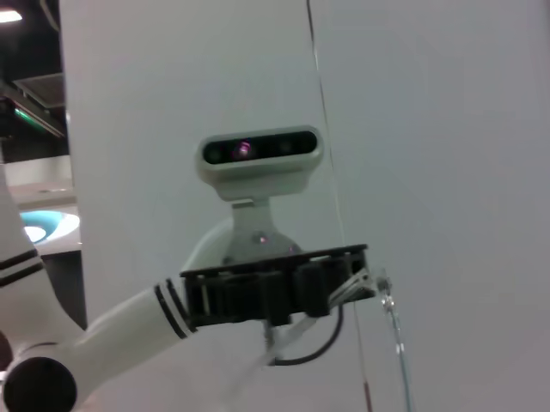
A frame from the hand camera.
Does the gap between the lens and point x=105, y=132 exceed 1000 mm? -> No
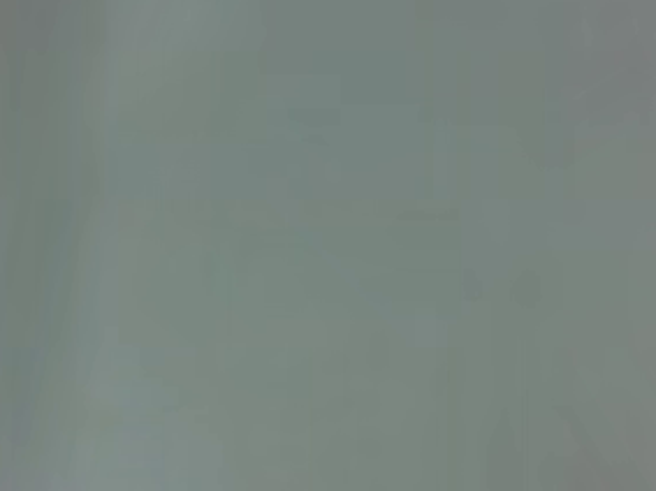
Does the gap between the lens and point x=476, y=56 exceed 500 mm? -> No
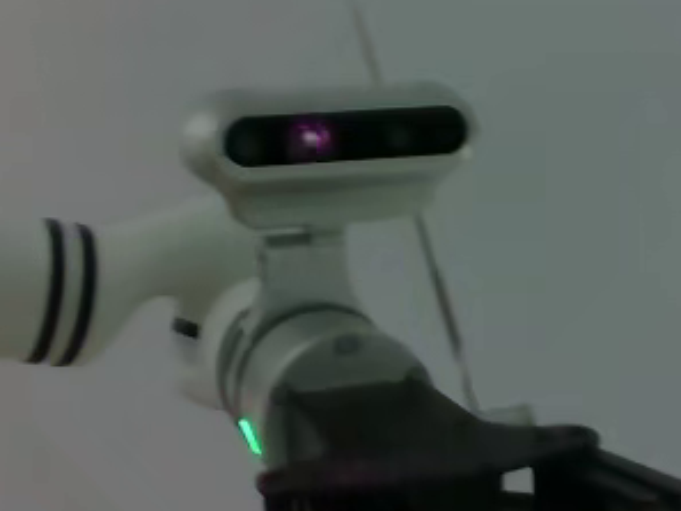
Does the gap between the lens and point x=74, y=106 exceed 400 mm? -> Yes
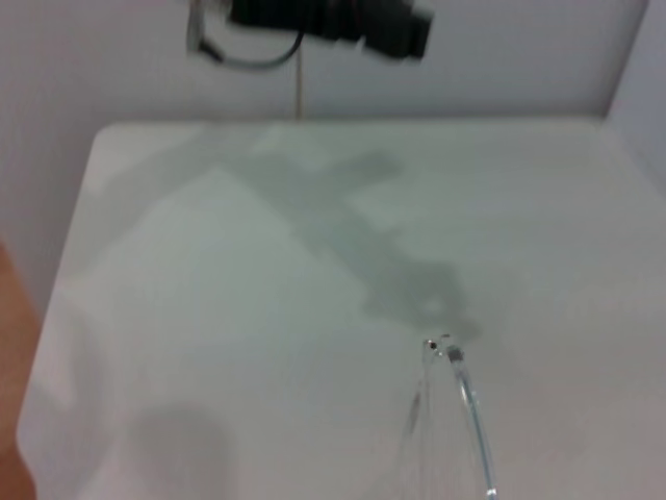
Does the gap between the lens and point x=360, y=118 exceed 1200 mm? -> No
